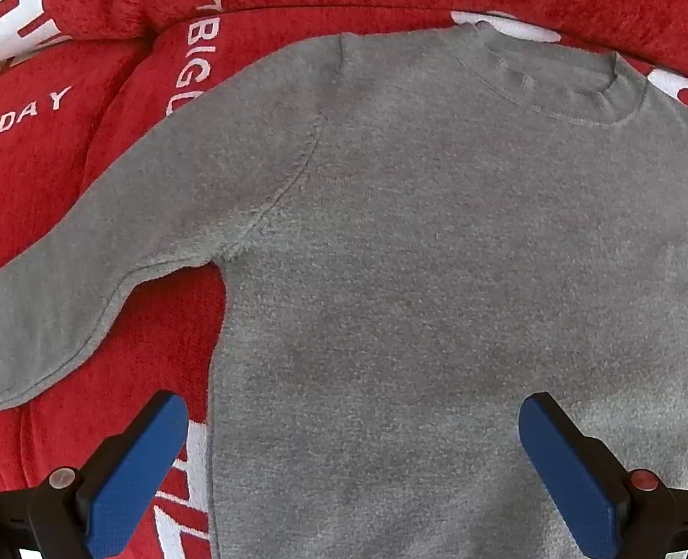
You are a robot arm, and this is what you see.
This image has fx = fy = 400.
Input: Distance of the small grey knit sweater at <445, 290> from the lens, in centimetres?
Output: 20.6
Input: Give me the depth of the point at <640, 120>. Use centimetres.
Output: 23.2
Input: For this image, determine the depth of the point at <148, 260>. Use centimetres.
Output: 19.5
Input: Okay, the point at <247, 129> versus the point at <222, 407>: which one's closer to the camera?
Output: point at <222, 407>
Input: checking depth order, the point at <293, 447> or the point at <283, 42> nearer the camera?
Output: point at <293, 447>
